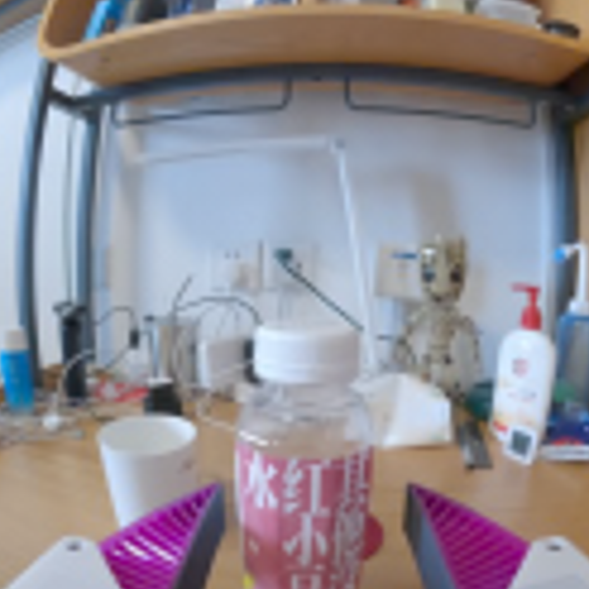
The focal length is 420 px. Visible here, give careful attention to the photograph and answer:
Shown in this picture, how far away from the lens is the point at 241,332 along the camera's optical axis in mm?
691

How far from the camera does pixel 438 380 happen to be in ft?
1.787

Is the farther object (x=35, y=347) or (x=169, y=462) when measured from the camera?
(x=35, y=347)

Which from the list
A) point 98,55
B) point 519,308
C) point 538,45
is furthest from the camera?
point 519,308

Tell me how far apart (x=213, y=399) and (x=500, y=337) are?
0.485 m

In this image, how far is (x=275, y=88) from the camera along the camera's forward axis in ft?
2.114

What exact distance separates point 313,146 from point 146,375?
1.510 feet

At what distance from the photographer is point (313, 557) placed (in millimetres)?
129

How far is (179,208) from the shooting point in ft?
2.308

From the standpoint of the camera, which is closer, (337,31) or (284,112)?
(337,31)

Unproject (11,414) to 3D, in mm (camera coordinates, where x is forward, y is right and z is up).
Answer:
(457, -388, -154)

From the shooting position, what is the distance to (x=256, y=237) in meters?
0.690

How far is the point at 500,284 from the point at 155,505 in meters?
0.618

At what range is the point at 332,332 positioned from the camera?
0.145 metres

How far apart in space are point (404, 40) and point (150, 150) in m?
0.475

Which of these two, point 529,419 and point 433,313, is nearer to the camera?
point 529,419

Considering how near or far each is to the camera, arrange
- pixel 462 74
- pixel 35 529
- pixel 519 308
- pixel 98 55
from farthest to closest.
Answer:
pixel 519 308 > pixel 462 74 > pixel 98 55 > pixel 35 529

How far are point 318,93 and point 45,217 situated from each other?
58.6cm

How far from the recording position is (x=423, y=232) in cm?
66.1

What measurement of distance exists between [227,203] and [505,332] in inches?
20.54

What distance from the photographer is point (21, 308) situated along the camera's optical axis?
1.735ft

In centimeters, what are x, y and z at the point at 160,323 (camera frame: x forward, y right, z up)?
(57.9, -19.2, -3.9)

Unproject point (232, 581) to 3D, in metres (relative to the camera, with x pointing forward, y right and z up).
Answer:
(0.237, -0.045, -0.196)
